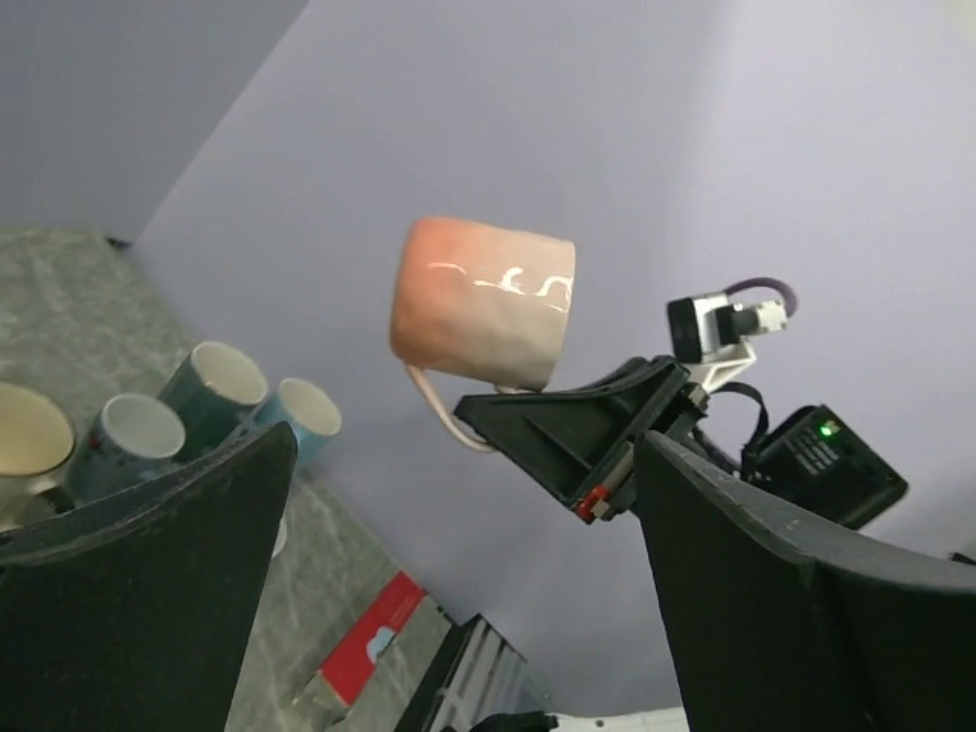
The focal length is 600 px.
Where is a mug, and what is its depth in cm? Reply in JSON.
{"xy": [485, 302], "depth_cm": 30.3}
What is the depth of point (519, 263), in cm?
30.7
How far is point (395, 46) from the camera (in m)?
0.715
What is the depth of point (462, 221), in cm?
32.3
